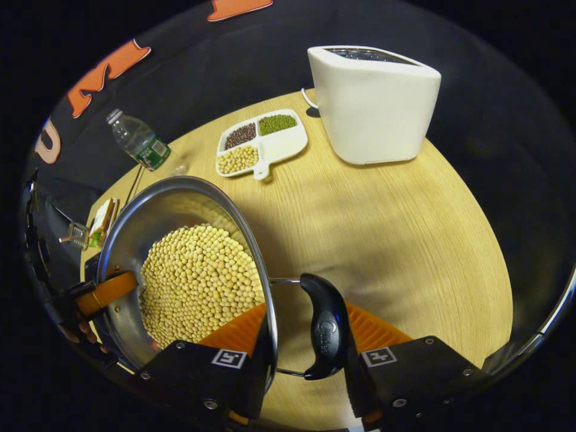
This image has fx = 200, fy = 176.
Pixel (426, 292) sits 6 inches from the camera.
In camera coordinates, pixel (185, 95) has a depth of 15 inches.
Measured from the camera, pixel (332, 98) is 6 inches away.
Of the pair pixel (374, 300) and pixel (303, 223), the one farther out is pixel (303, 223).
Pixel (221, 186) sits 11 inches from the camera.
